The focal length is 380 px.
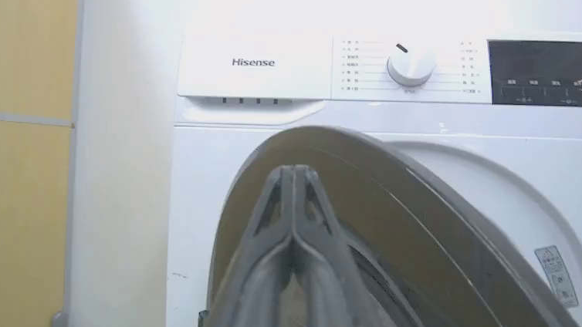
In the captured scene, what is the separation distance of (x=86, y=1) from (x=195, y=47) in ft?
2.492

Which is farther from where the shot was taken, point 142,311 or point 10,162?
point 142,311

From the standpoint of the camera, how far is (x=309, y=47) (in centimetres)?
47.6

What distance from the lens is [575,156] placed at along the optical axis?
427mm

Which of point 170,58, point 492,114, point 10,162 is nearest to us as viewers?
point 492,114

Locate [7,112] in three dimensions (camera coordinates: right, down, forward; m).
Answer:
(-0.640, -0.116, 0.844)

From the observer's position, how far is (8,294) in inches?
34.68

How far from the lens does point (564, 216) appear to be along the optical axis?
432mm

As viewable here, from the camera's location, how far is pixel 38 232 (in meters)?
0.958

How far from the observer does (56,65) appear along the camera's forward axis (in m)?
0.968

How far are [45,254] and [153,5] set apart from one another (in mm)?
712

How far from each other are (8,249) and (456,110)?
3.247ft

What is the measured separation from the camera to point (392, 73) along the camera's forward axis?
451 millimetres

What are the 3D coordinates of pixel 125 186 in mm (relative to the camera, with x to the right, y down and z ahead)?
(-454, 63, 1040)

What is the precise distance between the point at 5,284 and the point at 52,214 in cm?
19.8

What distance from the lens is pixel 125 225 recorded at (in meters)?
1.046

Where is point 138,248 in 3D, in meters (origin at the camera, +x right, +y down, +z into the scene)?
(-0.418, 0.234, 1.043)

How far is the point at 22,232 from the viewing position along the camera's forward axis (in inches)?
35.82

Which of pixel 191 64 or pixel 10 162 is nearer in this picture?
pixel 191 64

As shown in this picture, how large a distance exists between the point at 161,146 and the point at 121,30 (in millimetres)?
337

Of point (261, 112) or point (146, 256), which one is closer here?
point (261, 112)

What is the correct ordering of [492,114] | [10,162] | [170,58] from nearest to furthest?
[492,114]
[10,162]
[170,58]

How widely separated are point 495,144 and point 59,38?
104.0 centimetres
